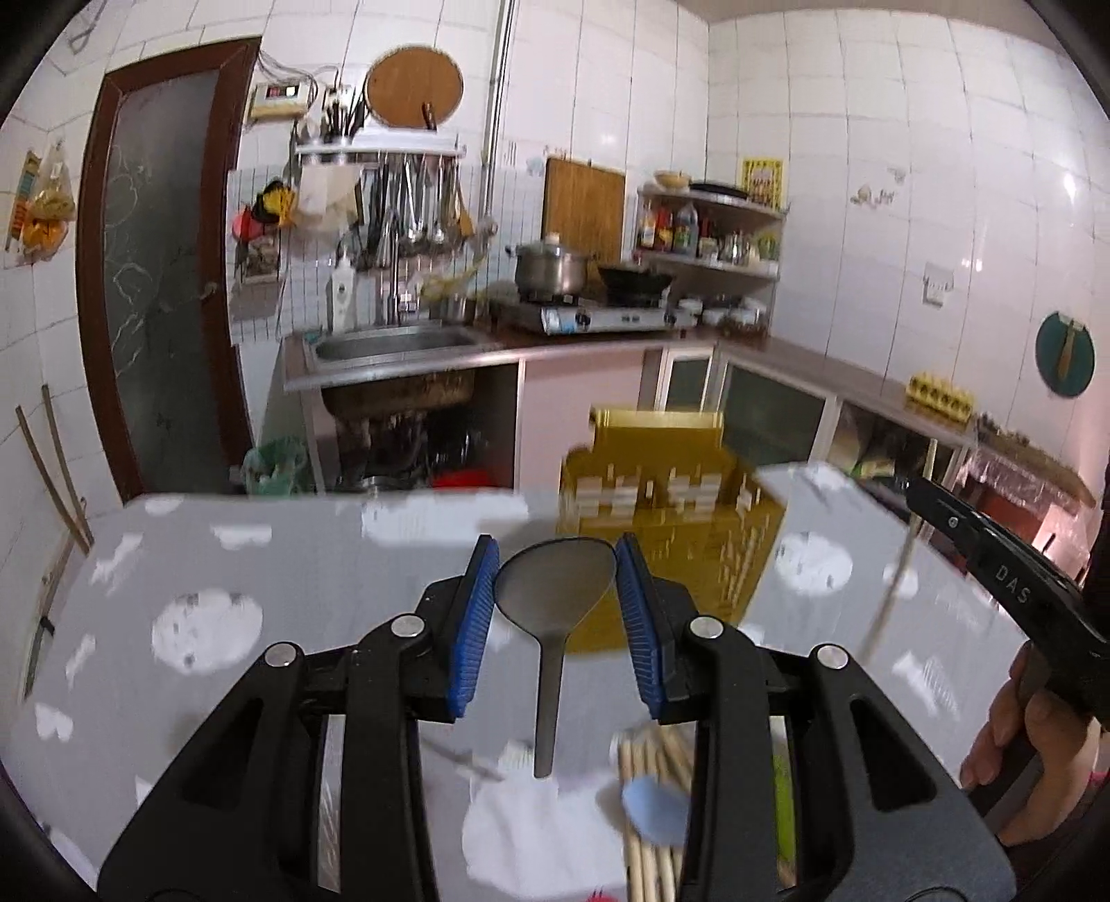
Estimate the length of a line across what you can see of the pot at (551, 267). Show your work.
Actual span: about 25.4 cm
Edges: (514, 277), (589, 257)
Apparent span = sqrt((589 - 514)^2 + (277 - 257)^2) = 78 px
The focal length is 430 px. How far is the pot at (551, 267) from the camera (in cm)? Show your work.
Distance = focal length * actual span / apparent span = 430 * 25.4 / 78 = 140.0 cm
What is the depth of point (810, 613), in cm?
33.0
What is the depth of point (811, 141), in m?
1.432
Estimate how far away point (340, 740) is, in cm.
19.6
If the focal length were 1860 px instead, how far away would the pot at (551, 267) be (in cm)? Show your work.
Distance = focal length * actual span / apparent span = 1860 * 25.4 / 78 = 605.7 cm
